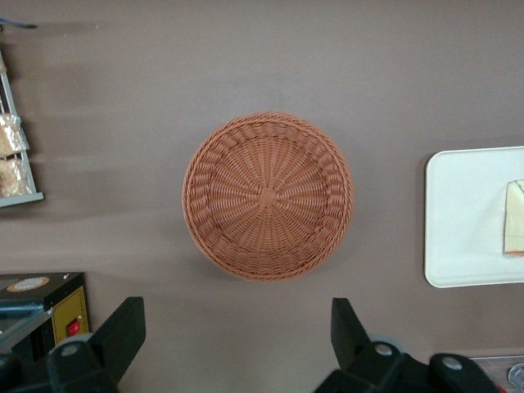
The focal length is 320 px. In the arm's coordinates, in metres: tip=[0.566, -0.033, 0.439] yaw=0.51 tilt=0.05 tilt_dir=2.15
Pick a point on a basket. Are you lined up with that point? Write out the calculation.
Basket: pixel (267, 196)
Where the gripper would land: (257, 203)
Gap right in the image ≈ 0.019 m
Gap up in the image ≈ 0.011 m
Image right, in the arm's axes = (cos(yaw), sin(yaw)) = (cos(0.51), sin(0.51)) = (0.873, 0.488)
Image up, in the arm's axes = (-sin(yaw), cos(yaw)) = (-0.488, 0.873)
Move = gap right × image right + gap up × image up = 0.019 × (0.873, 0.488) + 0.011 × (-0.488, 0.873) = (0.011, 0.019) m
Goal = tip + move = (0.566, -0.033) + (0.011, 0.019) = (0.577, -0.014) m
Distance to move = √(0.011² + 0.019²) = 0.022 m
Lined up (within 0.02 m)? 0.022 ≥ 0.02, so no
